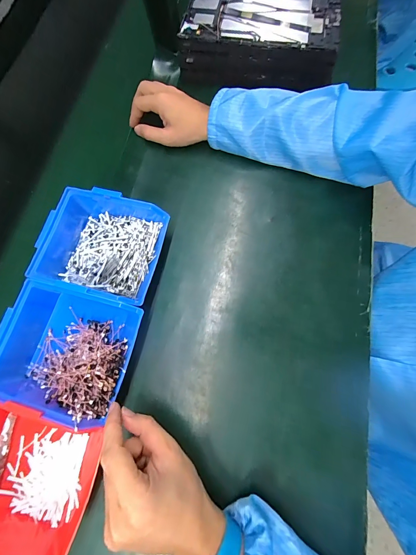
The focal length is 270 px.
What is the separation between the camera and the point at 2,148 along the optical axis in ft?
2.77

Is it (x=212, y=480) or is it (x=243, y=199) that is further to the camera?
(x=243, y=199)

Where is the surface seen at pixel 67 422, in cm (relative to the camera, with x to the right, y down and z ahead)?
(-13.5, 13.5, 29.0)

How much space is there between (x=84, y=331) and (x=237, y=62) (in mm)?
450

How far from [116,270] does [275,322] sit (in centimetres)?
21.7

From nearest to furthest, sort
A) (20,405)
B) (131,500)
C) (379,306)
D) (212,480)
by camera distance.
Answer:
(131,500) < (20,405) < (212,480) < (379,306)

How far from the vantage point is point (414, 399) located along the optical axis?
0.34m

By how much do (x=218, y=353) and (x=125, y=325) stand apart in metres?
0.12

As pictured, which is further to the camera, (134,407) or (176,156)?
(176,156)

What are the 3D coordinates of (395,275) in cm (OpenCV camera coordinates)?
(23.4, -0.6, 33.8)

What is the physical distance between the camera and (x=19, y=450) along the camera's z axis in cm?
34.0

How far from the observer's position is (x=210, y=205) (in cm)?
39.0

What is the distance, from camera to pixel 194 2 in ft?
1.28

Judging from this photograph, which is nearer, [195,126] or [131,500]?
[131,500]

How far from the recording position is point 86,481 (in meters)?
0.32

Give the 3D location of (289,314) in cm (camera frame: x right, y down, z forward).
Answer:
(10.5, 4.4, 35.7)

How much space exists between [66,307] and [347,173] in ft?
1.36

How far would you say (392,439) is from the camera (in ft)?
1.14

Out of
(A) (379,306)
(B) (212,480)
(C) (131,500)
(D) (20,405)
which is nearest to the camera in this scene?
(C) (131,500)

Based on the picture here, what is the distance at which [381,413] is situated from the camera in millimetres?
366

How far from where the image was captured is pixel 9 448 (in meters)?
0.34

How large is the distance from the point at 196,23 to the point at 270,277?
1.337 feet

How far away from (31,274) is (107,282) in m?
0.08
